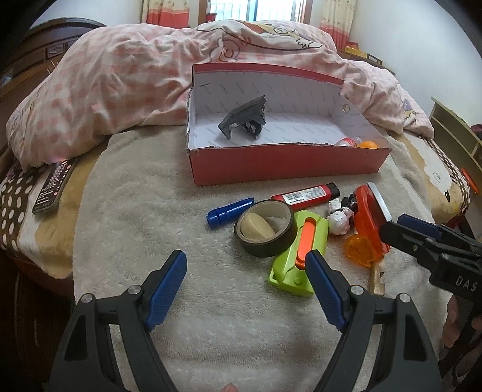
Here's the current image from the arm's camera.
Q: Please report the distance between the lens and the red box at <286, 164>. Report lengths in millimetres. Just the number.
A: 189
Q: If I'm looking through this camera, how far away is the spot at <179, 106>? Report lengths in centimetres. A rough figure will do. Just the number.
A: 26
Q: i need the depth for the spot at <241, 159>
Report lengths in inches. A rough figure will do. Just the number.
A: 7
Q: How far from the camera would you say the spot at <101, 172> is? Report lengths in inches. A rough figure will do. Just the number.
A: 8
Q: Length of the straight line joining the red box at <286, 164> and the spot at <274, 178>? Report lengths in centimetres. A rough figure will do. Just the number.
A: 2
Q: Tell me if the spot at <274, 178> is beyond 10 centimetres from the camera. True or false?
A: True.
